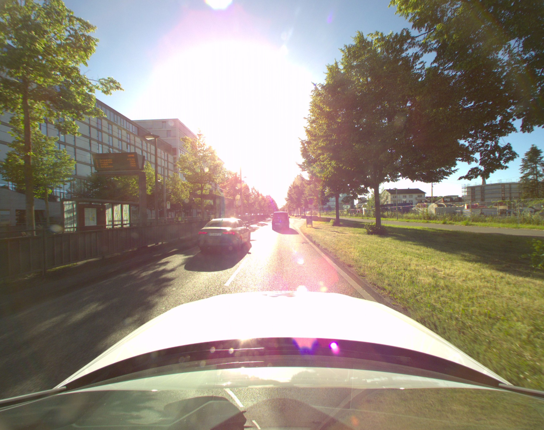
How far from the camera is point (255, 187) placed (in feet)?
145

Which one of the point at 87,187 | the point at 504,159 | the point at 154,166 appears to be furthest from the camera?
the point at 87,187

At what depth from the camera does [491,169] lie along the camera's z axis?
668 centimetres

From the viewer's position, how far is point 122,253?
643cm

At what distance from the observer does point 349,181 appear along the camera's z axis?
53.7 ft

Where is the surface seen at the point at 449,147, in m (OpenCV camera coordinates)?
(5.93, -2.23, 6.95)

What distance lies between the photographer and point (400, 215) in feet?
97.6

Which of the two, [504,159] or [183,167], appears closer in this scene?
[504,159]

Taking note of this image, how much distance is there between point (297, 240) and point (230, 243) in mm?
5156

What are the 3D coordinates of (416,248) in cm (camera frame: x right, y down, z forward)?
(522, 128, 752)

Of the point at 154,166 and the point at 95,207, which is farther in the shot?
the point at 95,207

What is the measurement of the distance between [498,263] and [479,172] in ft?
11.1

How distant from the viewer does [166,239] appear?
29.3 ft

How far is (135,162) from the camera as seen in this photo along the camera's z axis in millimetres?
7543

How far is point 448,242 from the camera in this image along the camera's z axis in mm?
9273

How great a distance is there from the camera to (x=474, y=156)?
24.2 ft

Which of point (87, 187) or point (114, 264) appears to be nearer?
point (114, 264)

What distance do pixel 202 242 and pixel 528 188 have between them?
9437 centimetres

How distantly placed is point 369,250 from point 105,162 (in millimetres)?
10111

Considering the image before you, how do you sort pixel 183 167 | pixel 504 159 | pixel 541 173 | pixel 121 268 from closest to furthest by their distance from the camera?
1. pixel 121 268
2. pixel 504 159
3. pixel 183 167
4. pixel 541 173

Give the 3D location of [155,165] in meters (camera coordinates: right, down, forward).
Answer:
(-4.93, -1.95, 8.36)

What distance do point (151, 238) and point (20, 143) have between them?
13.9 feet

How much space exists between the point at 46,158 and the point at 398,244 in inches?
951
